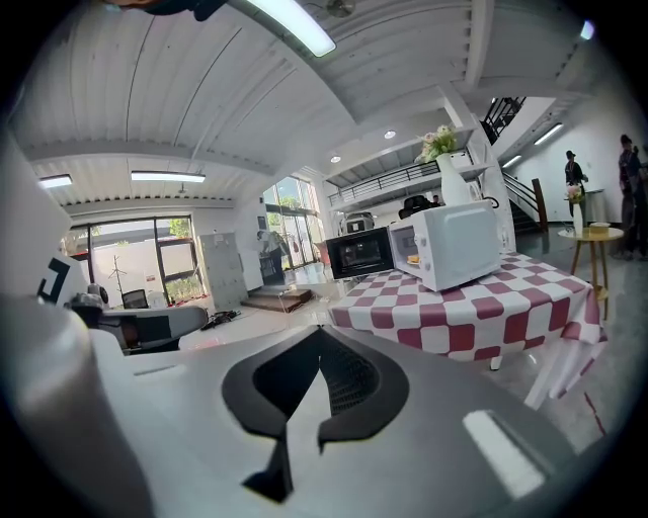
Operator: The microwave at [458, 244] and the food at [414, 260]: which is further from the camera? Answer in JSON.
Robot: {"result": "food"}
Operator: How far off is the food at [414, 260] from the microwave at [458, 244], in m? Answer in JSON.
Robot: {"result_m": 0.24}
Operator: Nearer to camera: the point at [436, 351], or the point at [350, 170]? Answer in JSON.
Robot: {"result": "point at [436, 351]"}
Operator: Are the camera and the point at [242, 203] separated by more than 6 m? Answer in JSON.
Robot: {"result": false}
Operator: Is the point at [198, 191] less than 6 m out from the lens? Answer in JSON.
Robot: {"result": true}
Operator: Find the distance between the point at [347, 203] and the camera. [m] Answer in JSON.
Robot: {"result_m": 1.76}
